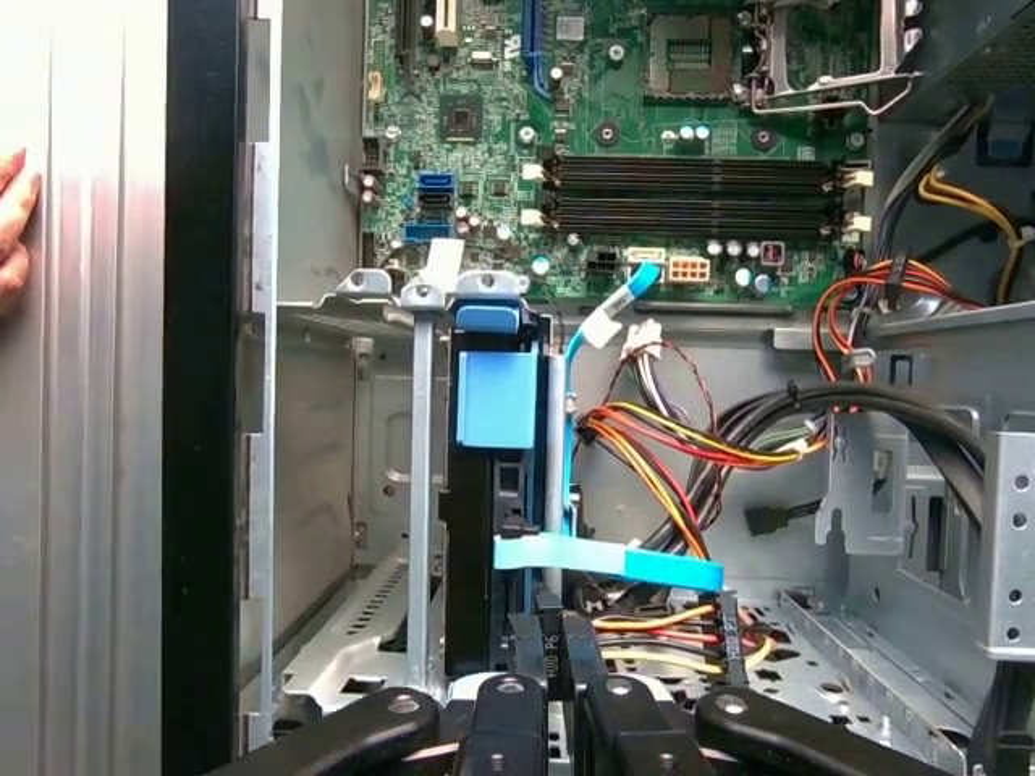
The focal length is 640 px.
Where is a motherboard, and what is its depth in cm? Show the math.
Position in the image: (584, 138)
Edge pixels: (364, 140), (868, 154)
Span in pixels = sqrt((868 - 364)**2 + (154 - 140)**2) = 504 px
Physical span ~ 24.4 cm
Distance from the camera = focal length * physical span / span in pixels = 640 * 24.4 / 504 = 31.0 cm
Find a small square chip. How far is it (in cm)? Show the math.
Position in the image: (461, 122)
Edge pixels: (461, 96), (461, 141)
Span in pixels = 141 - 96 = 45 px
Physical span ~ 2.2 cm
Distance from the camera = focal length * physical span / span in pixels = 640 * 2.2 / 45 = 31.3 cm
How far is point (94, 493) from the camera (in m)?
0.348
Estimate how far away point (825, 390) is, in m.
0.263
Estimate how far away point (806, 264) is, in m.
0.309
